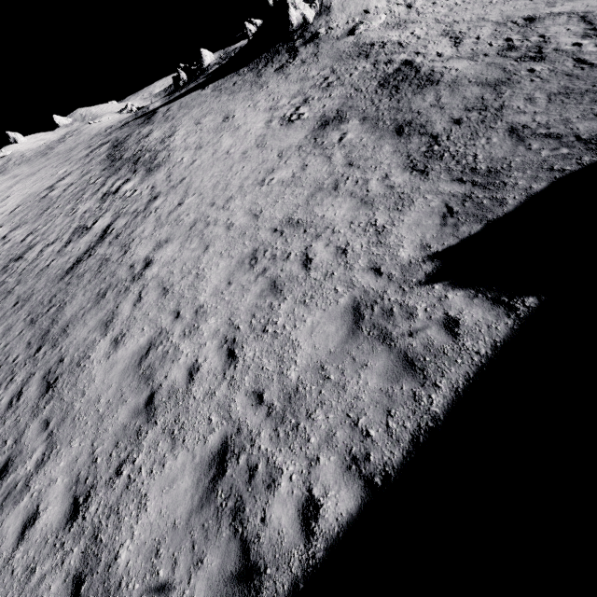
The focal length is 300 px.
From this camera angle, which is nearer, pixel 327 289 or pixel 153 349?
pixel 327 289

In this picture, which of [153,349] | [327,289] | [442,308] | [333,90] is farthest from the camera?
[333,90]

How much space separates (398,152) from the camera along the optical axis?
10.9 metres

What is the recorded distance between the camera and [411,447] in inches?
183

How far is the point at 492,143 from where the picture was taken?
372 inches

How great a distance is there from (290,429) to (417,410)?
228 centimetres

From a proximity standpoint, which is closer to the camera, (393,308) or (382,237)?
(393,308)

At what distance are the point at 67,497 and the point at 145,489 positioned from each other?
1.90 metres

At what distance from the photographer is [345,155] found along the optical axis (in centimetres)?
1198

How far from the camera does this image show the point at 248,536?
180 inches

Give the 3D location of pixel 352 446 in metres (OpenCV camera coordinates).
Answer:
(0.89, 2.46, 4.97)

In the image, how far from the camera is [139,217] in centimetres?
1405

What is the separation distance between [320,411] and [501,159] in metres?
8.93

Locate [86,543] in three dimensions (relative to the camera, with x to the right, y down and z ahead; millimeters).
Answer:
(-3794, 4377, 5336)

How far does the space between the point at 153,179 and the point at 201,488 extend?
16443mm

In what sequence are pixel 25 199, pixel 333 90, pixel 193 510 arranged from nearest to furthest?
pixel 193 510
pixel 333 90
pixel 25 199

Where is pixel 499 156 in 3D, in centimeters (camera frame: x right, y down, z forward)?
(601, -425, 892)

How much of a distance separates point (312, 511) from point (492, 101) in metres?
14.3

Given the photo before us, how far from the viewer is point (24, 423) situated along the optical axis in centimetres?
783

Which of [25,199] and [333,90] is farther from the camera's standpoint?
[25,199]

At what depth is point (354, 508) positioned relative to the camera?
4375mm

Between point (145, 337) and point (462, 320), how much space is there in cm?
814

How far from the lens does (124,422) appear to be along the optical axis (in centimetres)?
687
